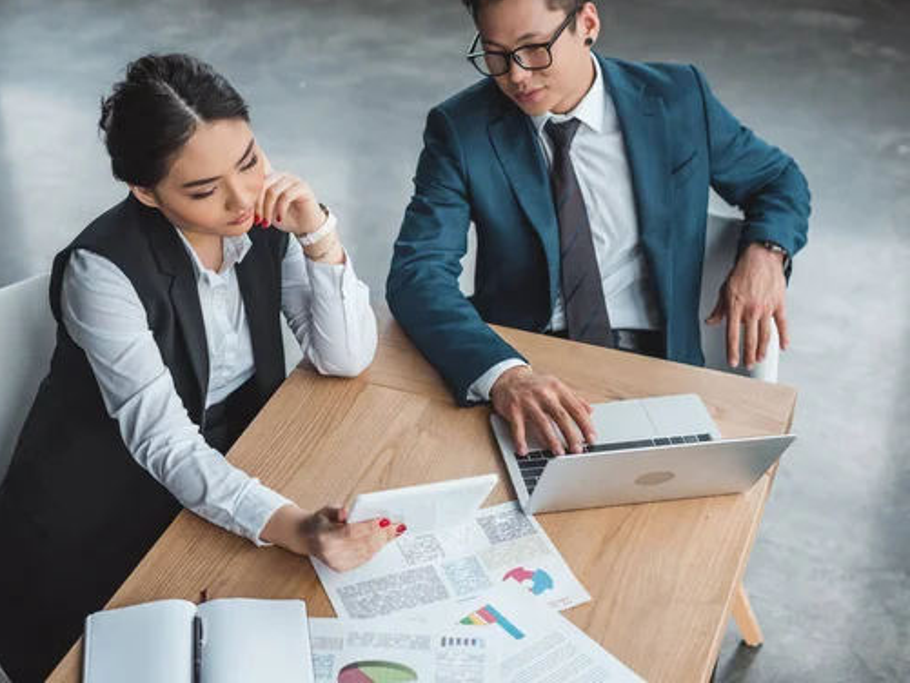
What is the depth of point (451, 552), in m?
1.621
